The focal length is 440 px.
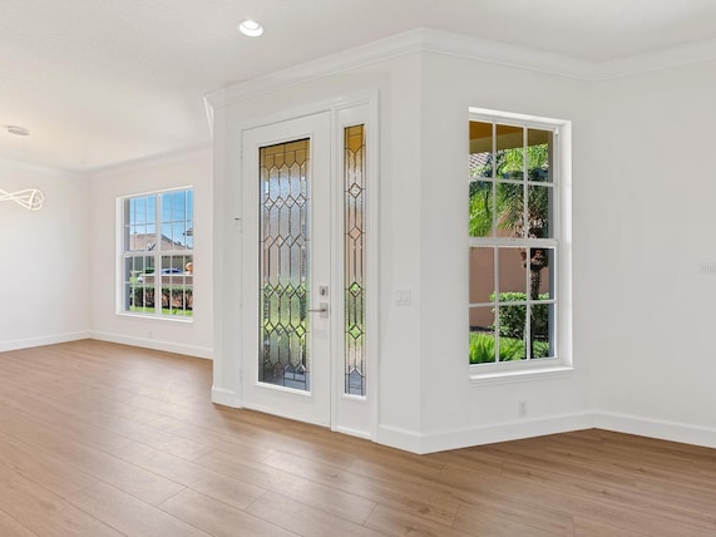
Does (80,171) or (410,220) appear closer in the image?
(410,220)

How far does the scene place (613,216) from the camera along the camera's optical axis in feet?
11.3

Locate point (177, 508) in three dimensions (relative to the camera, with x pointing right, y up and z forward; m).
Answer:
(-0.94, -1.24, 2.26)

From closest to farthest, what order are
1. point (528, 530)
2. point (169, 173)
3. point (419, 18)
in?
point (528, 530)
point (419, 18)
point (169, 173)

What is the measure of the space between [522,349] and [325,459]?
5.65 ft

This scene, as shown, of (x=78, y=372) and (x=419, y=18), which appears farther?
(x=78, y=372)

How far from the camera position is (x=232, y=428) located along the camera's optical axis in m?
3.39

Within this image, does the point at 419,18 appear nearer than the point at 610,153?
Yes

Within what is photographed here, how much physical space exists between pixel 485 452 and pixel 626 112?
8.97 feet

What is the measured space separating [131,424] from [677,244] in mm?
4373

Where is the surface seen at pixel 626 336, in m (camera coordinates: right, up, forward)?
(2.05, -0.52, 3.42)

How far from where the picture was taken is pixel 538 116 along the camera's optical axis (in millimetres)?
3318

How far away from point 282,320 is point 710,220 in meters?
3.25

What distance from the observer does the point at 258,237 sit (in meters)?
3.77

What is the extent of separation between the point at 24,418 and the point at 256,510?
2.58 meters

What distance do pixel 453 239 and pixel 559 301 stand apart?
1.12m

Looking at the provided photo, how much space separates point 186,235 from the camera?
6345 millimetres

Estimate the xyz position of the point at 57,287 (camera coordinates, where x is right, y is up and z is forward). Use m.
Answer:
(-4.79, -0.31, 6.91)

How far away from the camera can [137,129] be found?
196 inches

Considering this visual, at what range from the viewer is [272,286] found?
3.72 metres

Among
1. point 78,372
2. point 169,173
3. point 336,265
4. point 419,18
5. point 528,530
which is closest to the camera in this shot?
point 528,530

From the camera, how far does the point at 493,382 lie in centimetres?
318

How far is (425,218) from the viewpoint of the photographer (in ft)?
9.85
